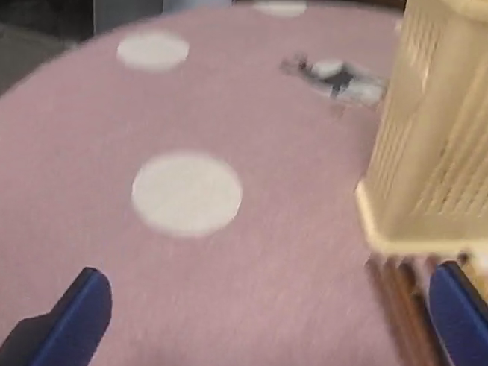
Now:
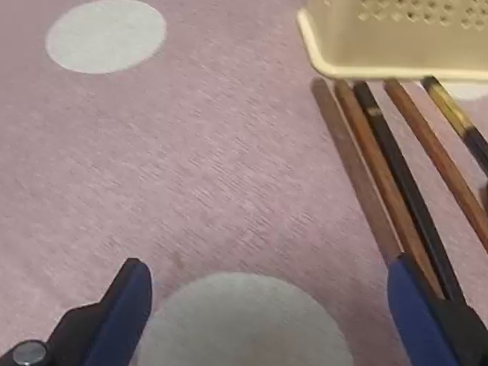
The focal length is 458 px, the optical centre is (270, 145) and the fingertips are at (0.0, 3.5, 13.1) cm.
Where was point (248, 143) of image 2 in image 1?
[313, 313]
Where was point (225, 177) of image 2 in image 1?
[296, 343]
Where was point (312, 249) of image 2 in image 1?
out of view
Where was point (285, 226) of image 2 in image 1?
out of view
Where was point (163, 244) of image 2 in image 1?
out of view
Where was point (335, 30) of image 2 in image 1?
[391, 214]
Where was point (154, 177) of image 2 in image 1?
[237, 340]
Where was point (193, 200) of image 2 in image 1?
[270, 362]
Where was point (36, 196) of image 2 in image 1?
[132, 346]
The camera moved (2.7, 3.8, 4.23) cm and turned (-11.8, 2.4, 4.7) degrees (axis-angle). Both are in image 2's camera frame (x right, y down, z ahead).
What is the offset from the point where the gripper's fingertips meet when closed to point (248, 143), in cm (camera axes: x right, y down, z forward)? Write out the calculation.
Same point in image 1: (313, 313)
Lens distortion: too large to triangulate
Depth ~ 19.3 cm
Right of the camera = (x - centre x) * depth / focal length = (248 - 270) * 19.3 / 458 = -0.9 cm
Down from the camera = (y - centre y) * depth / focal length = (143 - 145) * 19.3 / 458 = -0.1 cm
From the fingertips = (right, down, depth) - fingertips = (-0.9, -0.1, 19.3) - (0.0, 3.5, 13.1) = (-0.9, -3.6, 6.2) cm
Between the fingers? no
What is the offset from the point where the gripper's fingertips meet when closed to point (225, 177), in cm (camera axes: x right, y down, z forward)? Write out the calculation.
Same point in image 1: (296, 343)
Lens distortion: large, but it mostly cancels out here
Without the rotation = (296, 343) rotated by (11.8, -2.4, -4.7) degrees = (287, 237)
Shift in x = 287 - 225 = 62 px
Pixels from centre = 287 - 270 = 17 px
Depth = (focal length * move right - pixels from centre * move ahead) / shift = (458 * 2.7 - 17 * 4.23) / 62 = (1236.6 - 71.91) / 62 = 1164.69 / 62 = 18.8 cm
Right of the camera = (x - centre x) * depth / focal length = (225 - 270) * 18.8 / 458 = -1.8 cm
Down from the camera = (y - centre y) * depth / focal length = (177 - 145) * 18.8 / 458 = 1.3 cm
From the fingertips = (right, down, depth) - fingertips = (-1.8, 1.3, 18.8) - (0.0, 3.5, 13.1) = (-1.8, -2.2, 5.7) cm
Between the fingers? no
